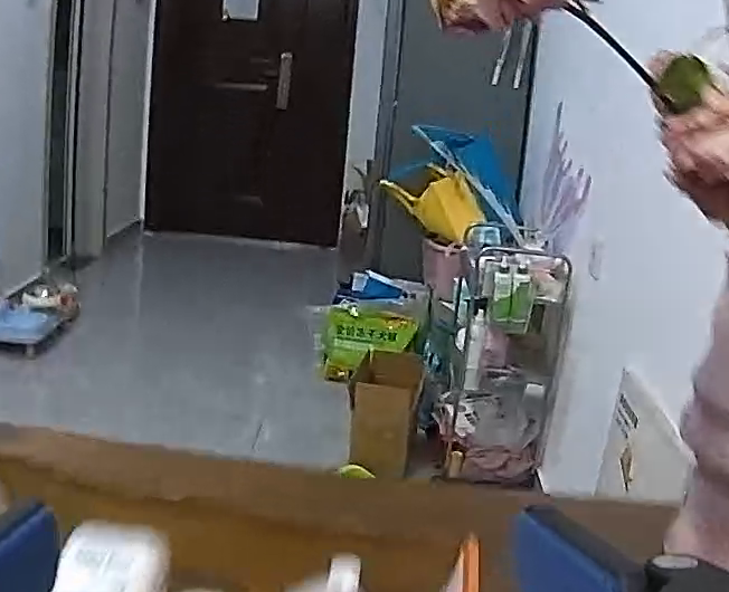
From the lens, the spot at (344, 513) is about 611 millimetres away.
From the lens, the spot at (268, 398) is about 2696 millimetres away.
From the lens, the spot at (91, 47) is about 3778 millimetres away.
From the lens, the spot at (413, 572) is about 470 millimetres away.
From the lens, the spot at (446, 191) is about 2660 millimetres away.
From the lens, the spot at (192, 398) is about 2634 millimetres away.
